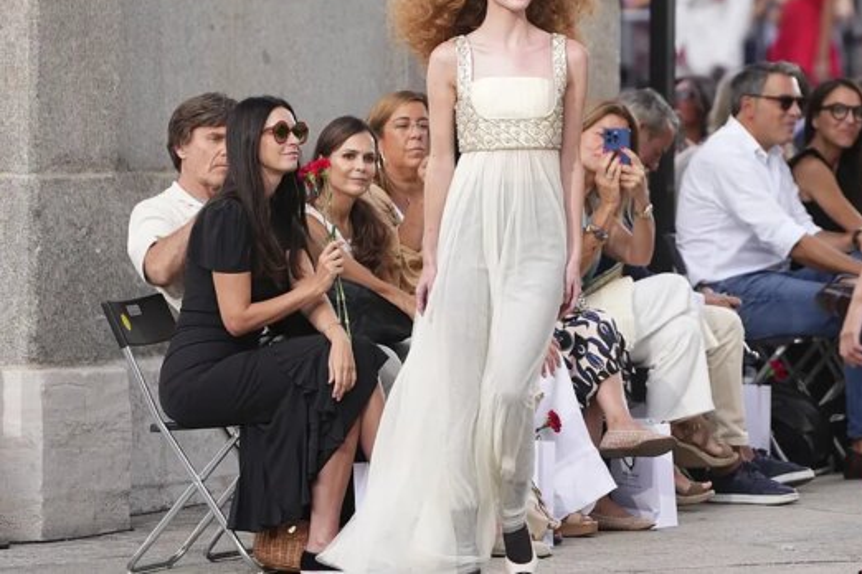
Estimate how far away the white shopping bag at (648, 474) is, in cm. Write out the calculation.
Edge pixels: (648, 420), (654, 527)
Real size ~ 38.3 cm
Size in the image = sqrt((654 - 648)**2 + (527 - 420)**2) = 107 px
Focal length ~ 4400 px
Depth = focal length * real size / size in the image = 4400 * 38.3 / 107 = 1575.0 cm
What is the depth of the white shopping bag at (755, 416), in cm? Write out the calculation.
Edge pixels: (757, 384), (758, 449)
Real size ~ 25.9 cm
Size in the image = sqrt((758 - 757)**2 + (449 - 384)**2) = 65 px
Depth = focal length * real size / size in the image = 4400 * 25.9 / 65 = 1753.2 cm
